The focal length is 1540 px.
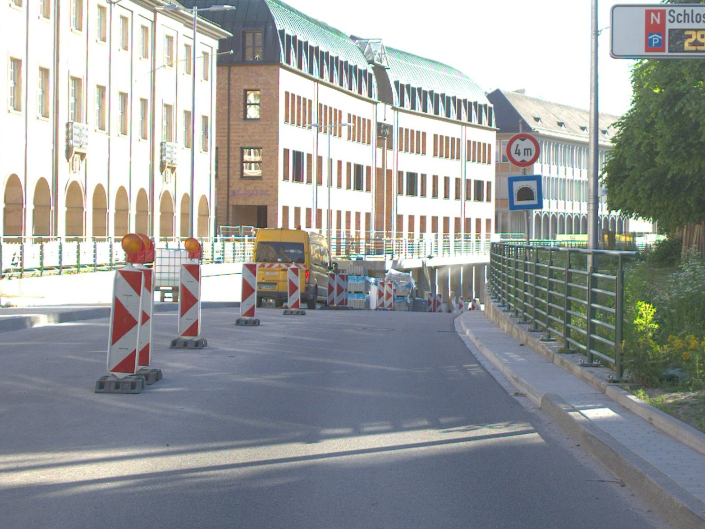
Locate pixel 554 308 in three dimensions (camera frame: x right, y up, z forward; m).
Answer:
(3.06, -0.66, 23.35)

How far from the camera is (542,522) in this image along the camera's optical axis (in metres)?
8.57

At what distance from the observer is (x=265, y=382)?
53.9ft

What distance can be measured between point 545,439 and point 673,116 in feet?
93.0

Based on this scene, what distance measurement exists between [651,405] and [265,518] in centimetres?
552

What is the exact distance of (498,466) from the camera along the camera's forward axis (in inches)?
423

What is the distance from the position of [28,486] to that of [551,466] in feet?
12.0

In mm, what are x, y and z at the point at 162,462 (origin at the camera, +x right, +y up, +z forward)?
(-1283, -1334, 10479)

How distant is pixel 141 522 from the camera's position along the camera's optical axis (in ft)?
27.2

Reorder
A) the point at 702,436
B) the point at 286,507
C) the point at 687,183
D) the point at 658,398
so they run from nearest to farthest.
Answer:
the point at 286,507, the point at 702,436, the point at 658,398, the point at 687,183

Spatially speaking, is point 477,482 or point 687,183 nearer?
point 477,482

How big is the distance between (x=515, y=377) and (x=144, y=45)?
193 feet

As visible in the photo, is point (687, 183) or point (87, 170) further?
point (87, 170)

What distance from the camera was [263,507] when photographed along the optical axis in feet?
29.1

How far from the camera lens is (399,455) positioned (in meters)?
11.2

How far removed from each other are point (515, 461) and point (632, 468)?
3.99ft

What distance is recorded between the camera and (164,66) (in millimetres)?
77743

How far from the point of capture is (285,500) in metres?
9.10

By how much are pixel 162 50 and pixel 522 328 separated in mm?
54667

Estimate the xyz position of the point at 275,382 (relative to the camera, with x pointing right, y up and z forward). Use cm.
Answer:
(-82, -125, 1650)

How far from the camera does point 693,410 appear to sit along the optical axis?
508 inches

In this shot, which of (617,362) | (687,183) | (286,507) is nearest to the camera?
(286,507)

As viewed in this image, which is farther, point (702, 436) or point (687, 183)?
point (687, 183)
